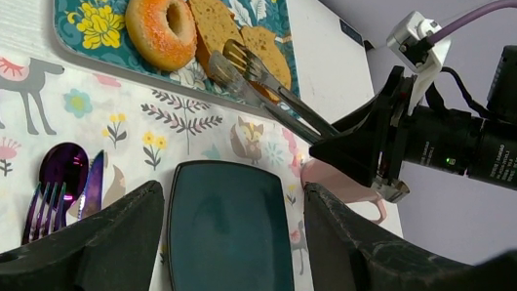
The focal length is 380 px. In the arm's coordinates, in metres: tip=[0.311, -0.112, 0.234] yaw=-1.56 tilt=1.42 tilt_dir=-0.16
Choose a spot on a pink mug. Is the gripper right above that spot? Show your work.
Pink mug: pixel (349, 191)
Going straight down, the gripper lands at: (22, 257)
Gap right in the image: about 0.358 m
Gap up in the image: about 0.127 m
Image right, in the arm's axes = (cos(yaw), sin(yaw)) = (cos(-1.56), sin(-1.56)) = (0.011, -1.000)
Image up, in the arm's axes = (-sin(yaw), cos(yaw)) = (1.000, 0.011)
Move = gap right * image right + gap up * image up = 0.358 * (0.011, -1.000) + 0.127 * (1.000, 0.011) = (0.131, -0.357) m
Goal = tip + move = (0.311, -0.112) + (0.131, -0.357) = (0.442, -0.469) m
Length of the move = sqrt(0.131^2 + (-0.357)^2) = 0.380 m
Lined up (within 0.02 m)? 0.380 >= 0.02, so no
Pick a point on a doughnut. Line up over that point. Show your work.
Doughnut: pixel (159, 17)
Going straight down, the gripper lands at: (22, 257)
Gap right in the image: about 0.056 m
Gap up in the image: about 0.245 m
Image right, in the arm's axes = (cos(yaw), sin(yaw)) = (cos(-1.56), sin(-1.56)) = (0.011, -1.000)
Image up, in the arm's axes = (-sin(yaw), cos(yaw)) = (1.000, 0.011)
Move = gap right * image right + gap up * image up = 0.056 * (0.011, -1.000) + 0.245 * (1.000, 0.011) = (0.246, -0.053) m
Goal = tip + move = (0.311, -0.112) + (0.246, -0.053) = (0.557, -0.165) m
Length of the move = sqrt(0.246^2 + (-0.053)^2) = 0.252 m
Lined up before the move (within 0.02 m)? 0.252 >= 0.02, so no
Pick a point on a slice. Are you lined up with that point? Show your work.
Slice: pixel (216, 23)
Going straight down, the gripper lands at: (22, 257)
Gap right in the image: about 0.138 m
Gap up in the image: about 0.299 m
Image right, in the arm's axes = (cos(yaw), sin(yaw)) = (cos(-1.56), sin(-1.56)) = (0.011, -1.000)
Image up, in the arm's axes = (-sin(yaw), cos(yaw)) = (1.000, 0.011)
Move = gap right * image right + gap up * image up = 0.138 * (0.011, -1.000) + 0.299 * (1.000, 0.011) = (0.301, -0.135) m
Goal = tip + move = (0.311, -0.112) + (0.301, -0.135) = (0.612, -0.247) m
Length of the move = sqrt(0.301^2 + (-0.135)^2) = 0.330 m
Lined up (within 0.02 m)? 0.330 >= 0.02, so no
